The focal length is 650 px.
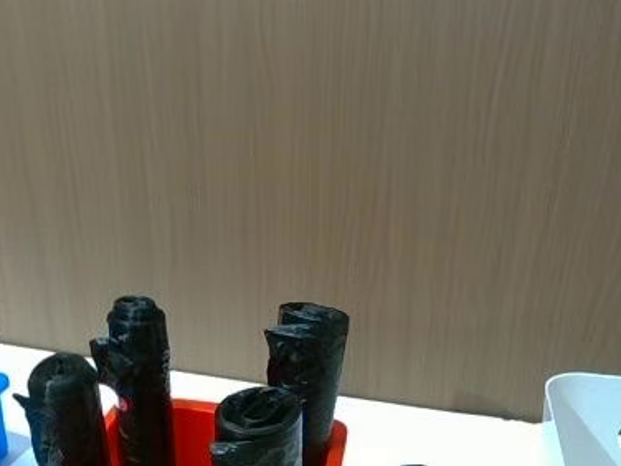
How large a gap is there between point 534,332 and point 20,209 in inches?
20.37

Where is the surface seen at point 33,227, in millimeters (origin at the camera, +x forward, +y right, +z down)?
(664, -291, -7)

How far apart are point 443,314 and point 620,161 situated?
0.187 metres

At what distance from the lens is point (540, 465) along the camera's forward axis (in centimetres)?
42.9

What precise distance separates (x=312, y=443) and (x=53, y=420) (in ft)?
0.568

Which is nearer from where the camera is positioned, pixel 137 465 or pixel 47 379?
pixel 47 379

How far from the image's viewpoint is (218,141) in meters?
0.594

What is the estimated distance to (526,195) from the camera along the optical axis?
1.808 feet

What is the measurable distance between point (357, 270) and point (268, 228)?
9.1 cm

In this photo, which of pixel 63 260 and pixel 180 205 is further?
pixel 63 260

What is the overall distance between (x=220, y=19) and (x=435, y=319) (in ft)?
1.064

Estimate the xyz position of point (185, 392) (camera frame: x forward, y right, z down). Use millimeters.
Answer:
(637, -126, 160)

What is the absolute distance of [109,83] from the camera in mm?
602

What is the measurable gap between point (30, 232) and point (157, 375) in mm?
318

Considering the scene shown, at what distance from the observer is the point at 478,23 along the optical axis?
522 mm

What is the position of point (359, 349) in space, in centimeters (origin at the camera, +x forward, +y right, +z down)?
(62.5, 4.6, 11.2)

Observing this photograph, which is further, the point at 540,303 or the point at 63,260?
the point at 63,260

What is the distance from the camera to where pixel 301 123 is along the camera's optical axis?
0.573 metres

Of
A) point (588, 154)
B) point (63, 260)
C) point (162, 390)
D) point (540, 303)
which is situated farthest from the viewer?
point (63, 260)

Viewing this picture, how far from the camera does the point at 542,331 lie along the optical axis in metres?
0.581

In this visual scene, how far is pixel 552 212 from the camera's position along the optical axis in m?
0.551

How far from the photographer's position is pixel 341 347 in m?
0.418

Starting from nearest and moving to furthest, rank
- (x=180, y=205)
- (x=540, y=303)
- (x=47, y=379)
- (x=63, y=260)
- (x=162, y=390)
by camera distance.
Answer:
(x=47, y=379), (x=162, y=390), (x=540, y=303), (x=180, y=205), (x=63, y=260)
